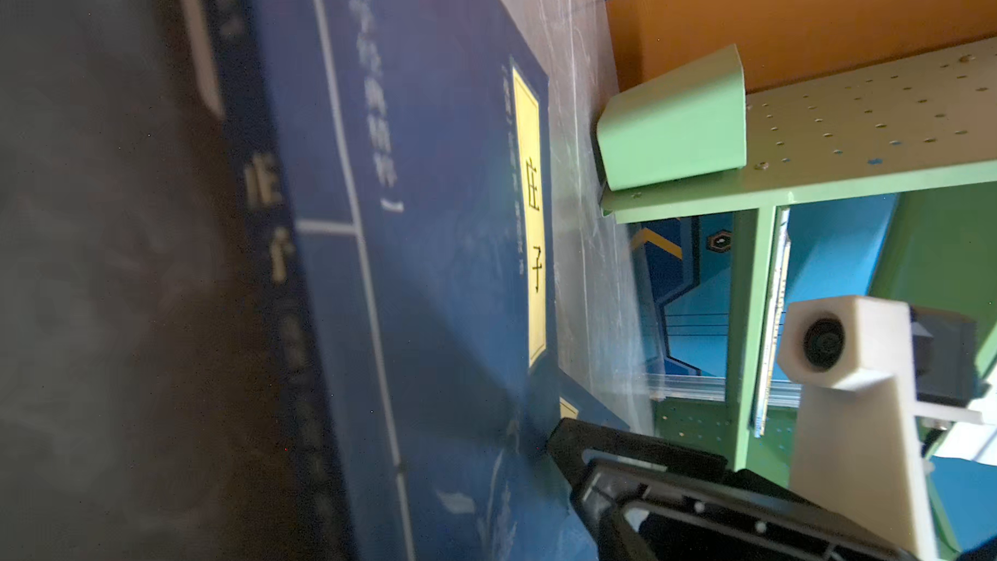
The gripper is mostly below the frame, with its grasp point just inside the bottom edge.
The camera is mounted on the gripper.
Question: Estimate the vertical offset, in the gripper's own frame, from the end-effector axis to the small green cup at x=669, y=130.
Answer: up: 0.085 meters

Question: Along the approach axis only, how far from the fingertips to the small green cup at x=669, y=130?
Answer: about 0.230 meters

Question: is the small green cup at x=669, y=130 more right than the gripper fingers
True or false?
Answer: true

